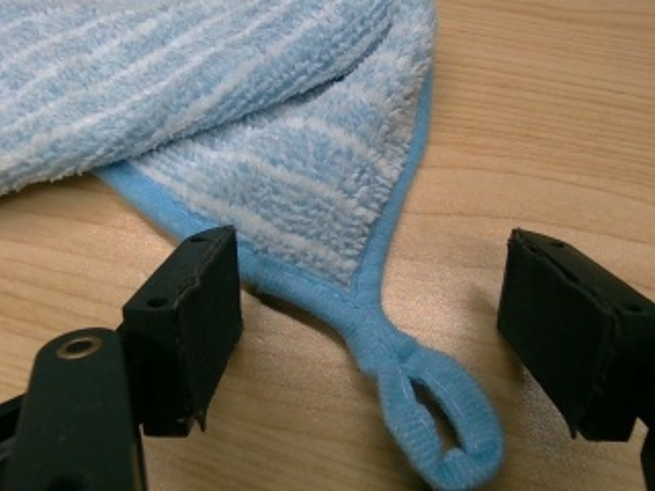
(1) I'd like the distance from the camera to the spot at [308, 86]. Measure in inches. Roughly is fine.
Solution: Approximately 5 inches.
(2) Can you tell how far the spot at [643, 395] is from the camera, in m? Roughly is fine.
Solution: Maybe 0.06 metres.
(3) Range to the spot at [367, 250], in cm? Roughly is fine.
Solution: 11 centimetres from the camera.
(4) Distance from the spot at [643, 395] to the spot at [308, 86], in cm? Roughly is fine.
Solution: About 11 centimetres, straight-line.
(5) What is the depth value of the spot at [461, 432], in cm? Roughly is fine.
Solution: The depth is 8 centimetres.
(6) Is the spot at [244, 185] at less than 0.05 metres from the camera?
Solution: no
